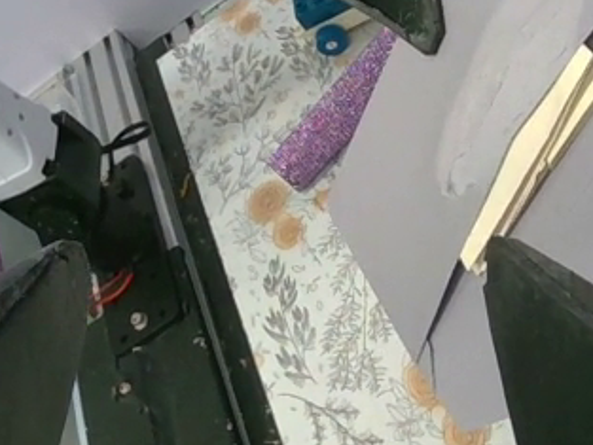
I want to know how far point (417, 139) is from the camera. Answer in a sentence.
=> The camera is separated from point (417, 139) by 32.5cm.
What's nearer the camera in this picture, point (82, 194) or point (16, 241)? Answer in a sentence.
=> The nearer to the camera, of point (82, 194) and point (16, 241), is point (82, 194).
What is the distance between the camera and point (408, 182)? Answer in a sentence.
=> The estimated depth of point (408, 182) from the camera is 33.2cm.
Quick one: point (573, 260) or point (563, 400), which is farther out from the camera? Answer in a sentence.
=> Ranking point (563, 400) and point (573, 260) by depth, the farther comes out as point (573, 260).
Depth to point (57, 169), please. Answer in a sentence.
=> The camera sees point (57, 169) at a depth of 60.2cm.
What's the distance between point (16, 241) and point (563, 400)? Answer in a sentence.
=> The vector from point (16, 241) to point (563, 400) has a length of 78.8cm.
